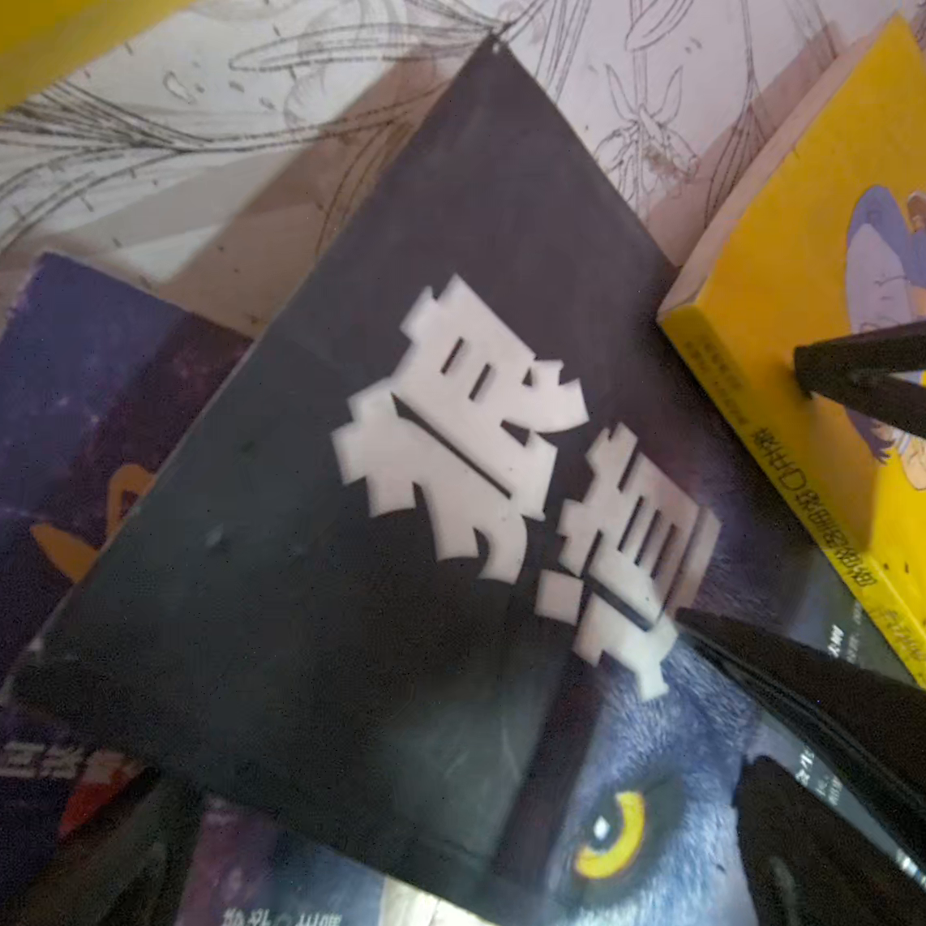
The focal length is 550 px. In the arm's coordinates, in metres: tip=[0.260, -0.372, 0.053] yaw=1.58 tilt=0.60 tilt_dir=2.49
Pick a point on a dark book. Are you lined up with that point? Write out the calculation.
Dark book: at (363, 626)
Spot straight below the gripper: (448, 775)
Offset right in the picture ≈ -0.016 m
Offset up in the picture ≈ 0.026 m
Picture right, in the arm's axes = (cos(yaw), sin(yaw)) = (cos(1.58), sin(1.58)) = (-0.009, 1.000)
Picture up, in the arm's axes = (-sin(yaw), cos(yaw)) = (-1.000, -0.009)
Move = offset right × picture right + offset up × picture up = -0.016 × (-0.009, 1.000) + 0.026 × (-1.000, -0.009) = (-0.026, -0.016) m
Target = tip + move = (0.260, -0.372) + (-0.026, -0.016) = (0.234, -0.388) m
Length of the move = √((-0.026)² + (-0.016)²) = 0.031 m
Lined up (within 0.02 m)? 0.031 ≥ 0.02, so no
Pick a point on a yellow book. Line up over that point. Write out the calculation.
Yellow book: at (882, 225)
Spot straight below the gripper: (448, 775)
Offset right in the picture ≈ 0.153 m
Offset up in the picture ≈ 0.124 m
Picture right, in the arm's axes = (cos(yaw), sin(yaw)) = (cos(1.58), sin(1.58)) = (-0.009, 1.000)
Picture up, in the arm's axes = (-sin(yaw), cos(yaw)) = (-1.000, -0.009)
Move = offset right × picture right + offset up × picture up = 0.153 × (-0.009, 1.000) + 0.124 × (-1.000, -0.009) = (-0.125, 0.152) m
Target = tip + move = (0.260, -0.372) + (-0.125, 0.152) = (0.135, -0.220) m
Length of the move = √((-0.125)² + 0.152²) = 0.197 m
Lined up before the move (within 0.02 m)? 0.197 ≥ 0.02, so no
